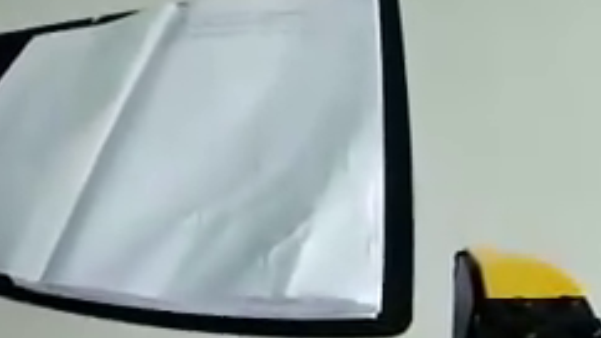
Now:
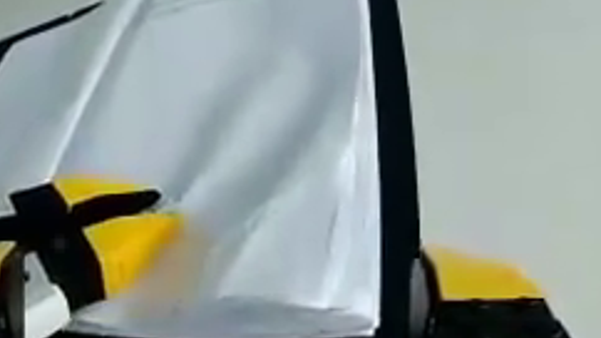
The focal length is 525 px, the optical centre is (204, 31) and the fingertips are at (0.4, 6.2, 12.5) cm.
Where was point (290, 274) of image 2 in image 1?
[306, 267]
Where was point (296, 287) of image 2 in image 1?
[311, 276]
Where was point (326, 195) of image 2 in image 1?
[340, 209]
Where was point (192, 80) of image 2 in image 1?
[220, 102]
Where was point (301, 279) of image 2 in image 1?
[316, 271]
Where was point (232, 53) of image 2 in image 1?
[256, 84]
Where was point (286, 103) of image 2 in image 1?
[306, 132]
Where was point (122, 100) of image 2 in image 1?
[156, 109]
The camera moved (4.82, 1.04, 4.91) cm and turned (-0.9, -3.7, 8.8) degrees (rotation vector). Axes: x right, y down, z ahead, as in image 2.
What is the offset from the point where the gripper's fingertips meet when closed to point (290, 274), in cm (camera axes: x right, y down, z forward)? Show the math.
Match in image 1: (306, 267)
Lens distortion: too large to triangulate
Depth ≈ 17.1 cm
Right of the camera ≈ 3.0 cm
Down from the camera ≈ 8.7 cm
Offset = (right, down, depth) − fingertips = (3.0, 8.7, 17.1) − (0.4, 6.2, 12.5) = (2.6, 2.5, 4.6) cm
Between the fingers? no
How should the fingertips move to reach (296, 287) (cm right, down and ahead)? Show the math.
Match in image 1: (311, 276)
Lens distortion: too large to triangulate
Depth ≈ 16.6 cm
Right of the camera ≈ 3.2 cm
Down from the camera ≈ 8.9 cm
Offset = (right, down, depth) − fingertips = (3.2, 8.9, 16.6) − (0.4, 6.2, 12.5) = (2.8, 2.7, 4.1) cm
Between the fingers? no
